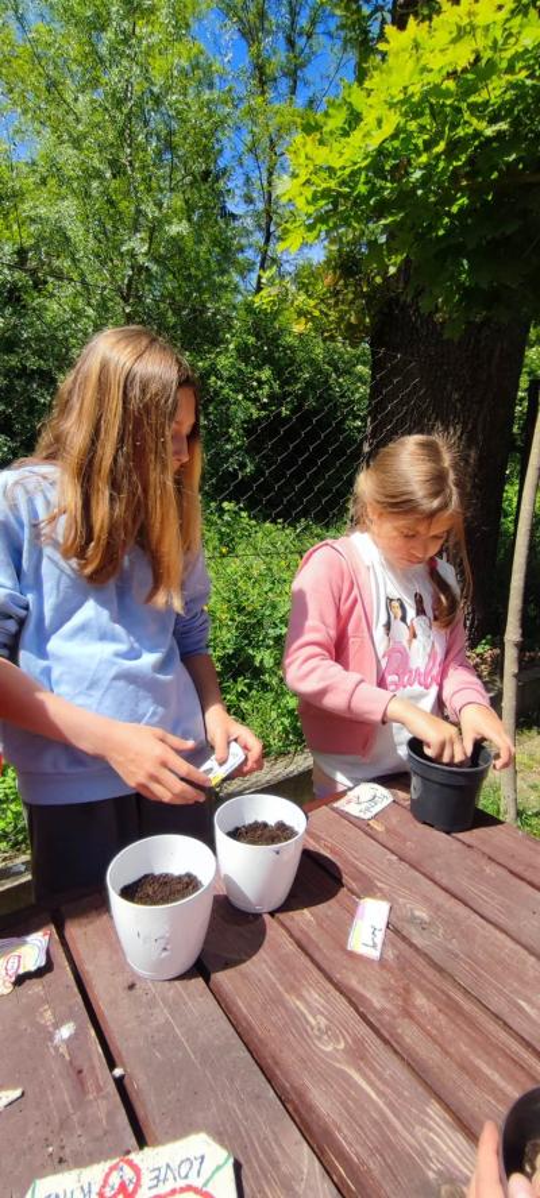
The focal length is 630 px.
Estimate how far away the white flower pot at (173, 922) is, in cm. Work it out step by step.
Edge pixels: (161, 834), (160, 981)
Physical span ~ 21.3 cm
Span in the image = sqrt((161 - 160)**2 + (981 - 834)**2) = 147 px
Depth = focal length * physical span / span in the image = 630 * 21.3 / 147 = 91.3 cm
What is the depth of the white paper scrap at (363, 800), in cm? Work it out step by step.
Edge pixels: (333, 807), (393, 797)
Physical span ~ 13.9 cm
Span in the image = sqrt((393 - 333)**2 + (807 - 797)**2) = 61 px
Depth = focal length * physical span / span in the image = 630 * 13.9 / 61 = 143.6 cm
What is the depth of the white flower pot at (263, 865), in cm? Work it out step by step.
Edge pixels: (260, 793), (260, 914)
Physical span ~ 20.0 cm
Span in the image = 914 - 793 = 121 px
Depth = focal length * physical span / span in the image = 630 * 20.0 / 121 = 104.1 cm
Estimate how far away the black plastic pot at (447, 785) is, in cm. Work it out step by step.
Edge pixels: (411, 739), (468, 830)
Physical span ~ 22.5 cm
Span in the image = sqrt((468 - 411)**2 + (830 - 739)**2) = 107 px
Depth = focal length * physical span / span in the image = 630 * 22.5 / 107 = 132.5 cm
